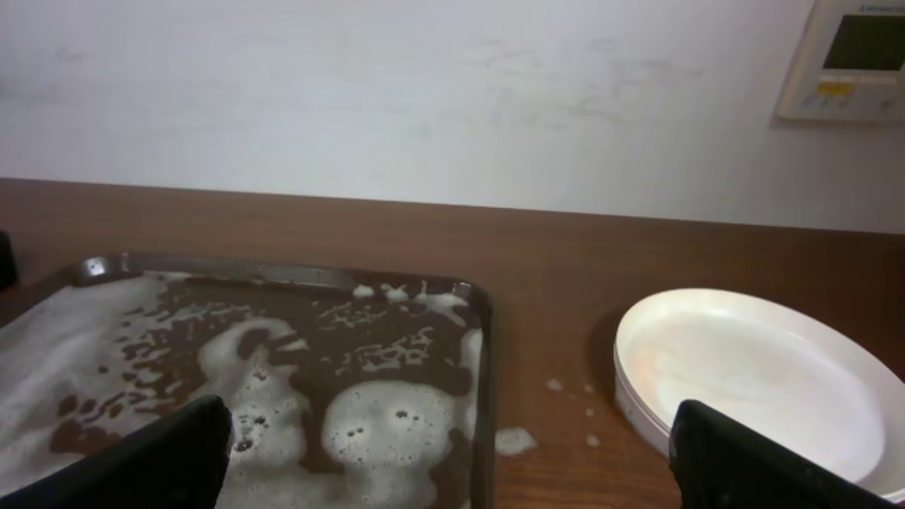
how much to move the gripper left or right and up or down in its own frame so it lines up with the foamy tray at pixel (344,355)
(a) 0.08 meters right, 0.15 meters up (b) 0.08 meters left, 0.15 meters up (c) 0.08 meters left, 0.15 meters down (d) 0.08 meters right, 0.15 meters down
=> c
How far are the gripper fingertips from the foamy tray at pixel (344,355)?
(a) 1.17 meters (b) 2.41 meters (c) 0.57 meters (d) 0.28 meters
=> d
